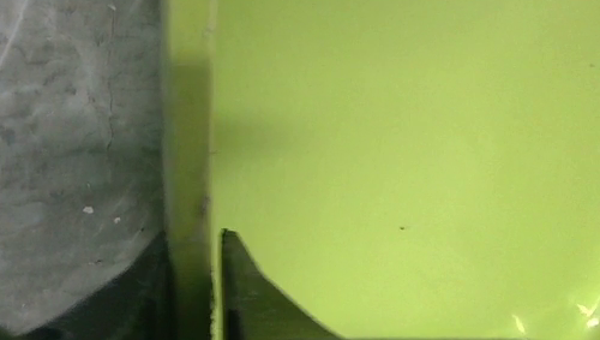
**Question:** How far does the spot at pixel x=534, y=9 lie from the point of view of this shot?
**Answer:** 198 millimetres from the camera.

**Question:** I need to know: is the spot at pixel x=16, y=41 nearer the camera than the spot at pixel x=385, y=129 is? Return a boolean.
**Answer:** true

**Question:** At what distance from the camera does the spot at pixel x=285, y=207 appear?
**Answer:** Its depth is about 199 millimetres.

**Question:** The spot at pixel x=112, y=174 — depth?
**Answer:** About 170 millimetres from the camera.

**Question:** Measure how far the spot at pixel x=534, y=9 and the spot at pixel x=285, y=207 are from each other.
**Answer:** I'd say 114 millimetres.

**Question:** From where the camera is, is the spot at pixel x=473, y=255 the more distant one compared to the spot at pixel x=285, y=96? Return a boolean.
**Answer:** true

